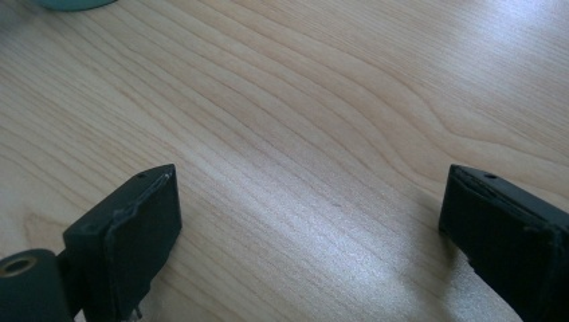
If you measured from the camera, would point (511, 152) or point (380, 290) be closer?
point (380, 290)

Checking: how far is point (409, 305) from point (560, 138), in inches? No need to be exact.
4 inches

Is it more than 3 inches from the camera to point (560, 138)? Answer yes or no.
yes

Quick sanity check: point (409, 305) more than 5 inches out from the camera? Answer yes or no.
no

